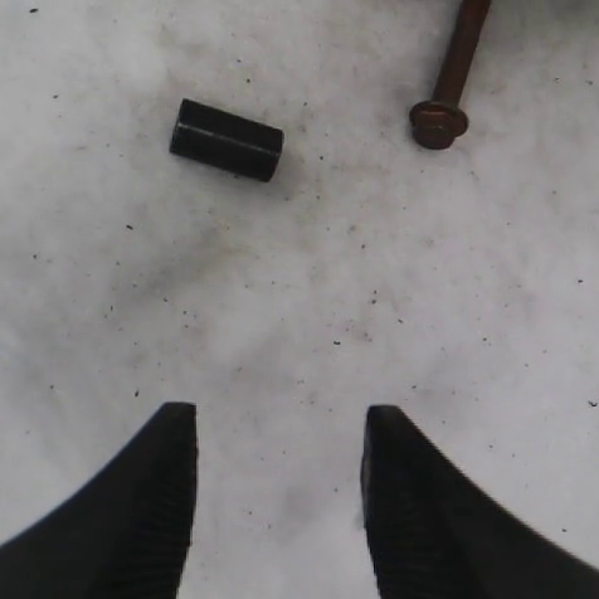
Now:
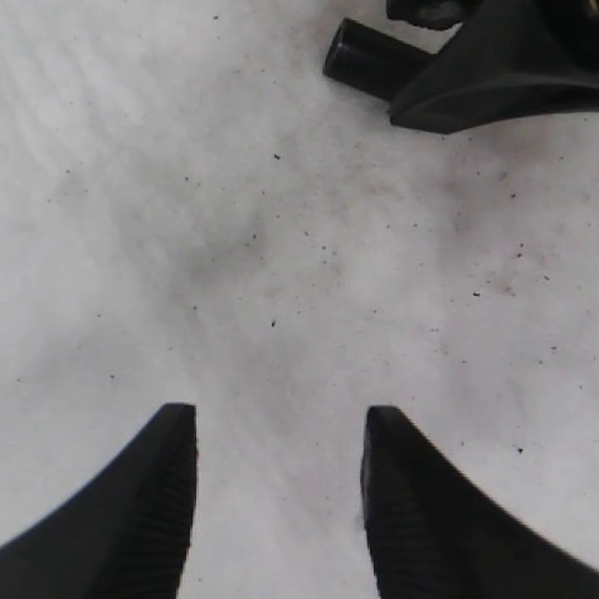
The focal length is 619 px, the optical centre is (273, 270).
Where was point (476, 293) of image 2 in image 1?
[336, 342]
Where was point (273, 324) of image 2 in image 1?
[137, 393]
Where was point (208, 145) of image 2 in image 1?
[56, 221]
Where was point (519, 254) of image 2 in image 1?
[373, 301]
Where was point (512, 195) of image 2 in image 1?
[362, 247]
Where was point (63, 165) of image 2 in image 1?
out of view
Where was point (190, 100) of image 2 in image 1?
[35, 178]
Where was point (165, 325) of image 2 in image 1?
[22, 408]
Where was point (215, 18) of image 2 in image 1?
[55, 97]
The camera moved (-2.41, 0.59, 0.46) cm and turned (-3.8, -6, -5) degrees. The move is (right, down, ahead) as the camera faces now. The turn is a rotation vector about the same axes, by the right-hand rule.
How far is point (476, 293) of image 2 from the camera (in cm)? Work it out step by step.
Same point in image 1: (336, 342)
Lens distortion: small
Without the rotation = (336, 342) rotated by (3.8, 6, 5) degrees = (397, 310)
Disparity in x = 397 - 476 = -79 px
Pixels from centre = 397 - 273 = 124 px
Depth = (focal length * move right - pixels from centre * move ahead) / disparity = (619 * (-2.41) - 124 * 0.46) / (-79) = (-1491.79 - 57.04) / (-79) = -1548.83 / (-79) = 19.6 cm
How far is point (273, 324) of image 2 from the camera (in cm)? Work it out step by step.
Same point in image 1: (137, 393)
Lens distortion: small
Without the rotation = (137, 393) rotated by (3.8, 6, 5) degrees = (197, 340)
Disparity in x = 197 - 273 = -76 px
Pixels from centre = 197 - 273 = -76 px
Depth = (focal length * move right - pixels from centre * move ahead) / disparity = (619 * (-2.41) - (-76) * 0.46) / (-76) = (-1491.79 - (-34.96)) / (-76) = -1456.83 / (-76) = 19.2 cm
